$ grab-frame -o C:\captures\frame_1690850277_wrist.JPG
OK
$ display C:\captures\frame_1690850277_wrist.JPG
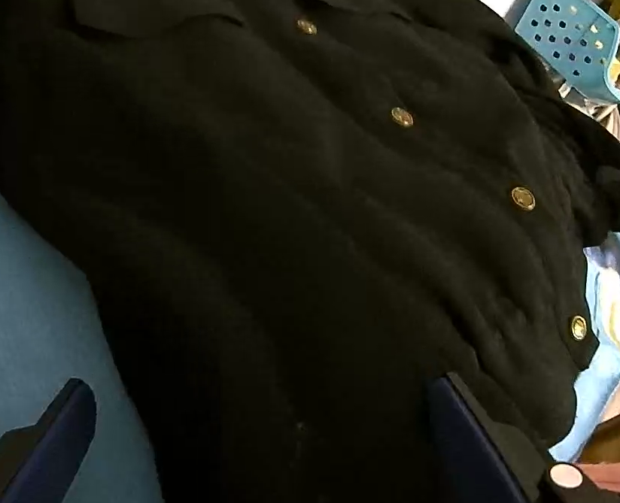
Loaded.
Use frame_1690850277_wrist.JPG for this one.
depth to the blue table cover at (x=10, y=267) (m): 0.110
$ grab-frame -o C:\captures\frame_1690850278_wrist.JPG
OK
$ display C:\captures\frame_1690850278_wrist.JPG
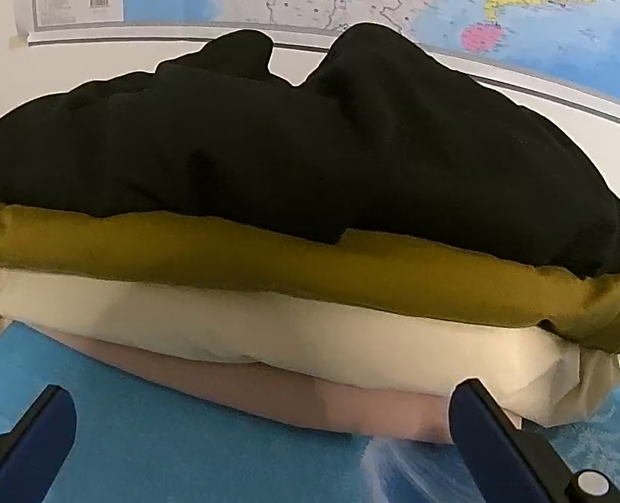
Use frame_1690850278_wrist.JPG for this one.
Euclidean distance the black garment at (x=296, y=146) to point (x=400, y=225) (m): 0.060
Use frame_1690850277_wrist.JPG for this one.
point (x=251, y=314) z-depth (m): 0.128
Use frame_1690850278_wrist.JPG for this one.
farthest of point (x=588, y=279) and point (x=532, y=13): point (x=532, y=13)
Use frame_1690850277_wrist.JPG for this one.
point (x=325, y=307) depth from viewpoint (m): 0.132
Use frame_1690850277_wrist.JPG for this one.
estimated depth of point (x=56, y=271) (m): 0.117
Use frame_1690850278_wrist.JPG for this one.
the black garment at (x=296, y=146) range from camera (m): 0.210
